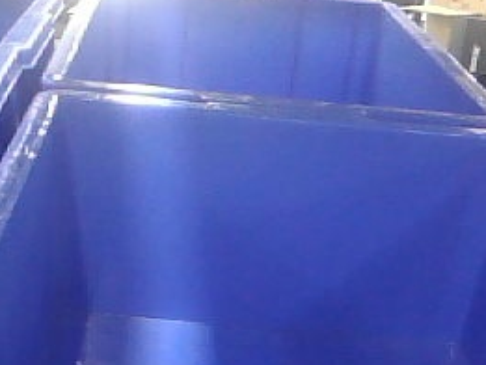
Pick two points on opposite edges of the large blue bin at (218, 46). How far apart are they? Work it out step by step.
Real size ≈ 34.2 cm
Edge pixels: (65, 33), (462, 68)
Size in the image = sqrt((462 - 65)^2 + (68 - 33)^2) = 399 px
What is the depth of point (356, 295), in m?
0.672
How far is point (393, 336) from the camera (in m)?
0.683
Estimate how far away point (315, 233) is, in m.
0.652
